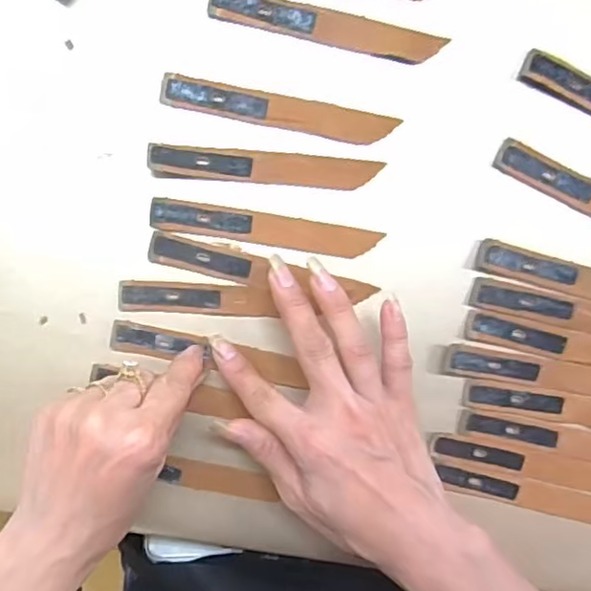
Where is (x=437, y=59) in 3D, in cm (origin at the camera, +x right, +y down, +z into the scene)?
(7.0, -12.0, 35.1)

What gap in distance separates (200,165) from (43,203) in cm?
8.8

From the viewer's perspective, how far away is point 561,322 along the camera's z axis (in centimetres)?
36.6

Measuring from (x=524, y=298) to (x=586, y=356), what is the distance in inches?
1.94

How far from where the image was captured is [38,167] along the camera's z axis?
1.062 feet

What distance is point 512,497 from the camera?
1.205 ft

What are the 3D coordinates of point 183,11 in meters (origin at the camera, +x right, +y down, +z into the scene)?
(-0.061, -0.144, 0.330)

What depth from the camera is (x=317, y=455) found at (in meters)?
0.298

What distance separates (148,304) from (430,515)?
18.4cm

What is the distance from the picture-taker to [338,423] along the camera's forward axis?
0.304 m

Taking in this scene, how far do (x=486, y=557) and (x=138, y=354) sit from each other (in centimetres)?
20.9

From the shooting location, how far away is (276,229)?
343mm

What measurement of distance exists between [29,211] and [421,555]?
10.69 inches

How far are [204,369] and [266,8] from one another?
0.191 metres

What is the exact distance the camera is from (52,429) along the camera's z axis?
0.897 ft

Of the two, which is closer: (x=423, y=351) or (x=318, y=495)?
(x=318, y=495)

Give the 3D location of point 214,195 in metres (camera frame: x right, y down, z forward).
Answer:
(-0.046, -0.052, 0.336)

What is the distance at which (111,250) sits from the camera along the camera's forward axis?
1.087ft

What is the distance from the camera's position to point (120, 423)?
0.265 metres
